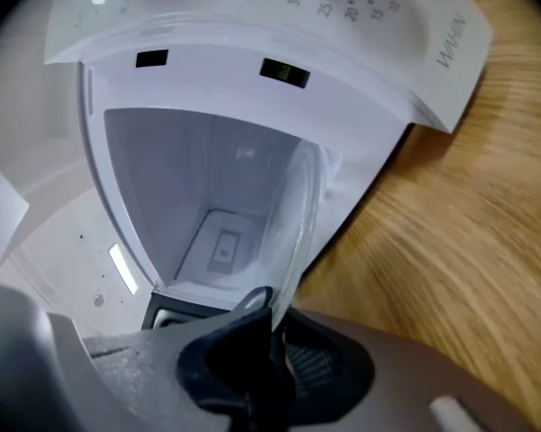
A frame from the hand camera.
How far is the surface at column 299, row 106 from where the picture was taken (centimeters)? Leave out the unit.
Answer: 7.3
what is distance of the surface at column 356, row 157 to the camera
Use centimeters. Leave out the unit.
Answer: 8.7
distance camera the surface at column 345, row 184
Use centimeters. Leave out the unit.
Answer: 10.0
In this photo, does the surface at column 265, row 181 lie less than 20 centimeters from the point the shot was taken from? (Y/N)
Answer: N
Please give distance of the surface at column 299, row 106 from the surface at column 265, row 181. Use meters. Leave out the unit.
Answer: 0.301
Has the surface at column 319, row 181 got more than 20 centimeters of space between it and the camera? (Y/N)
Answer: N
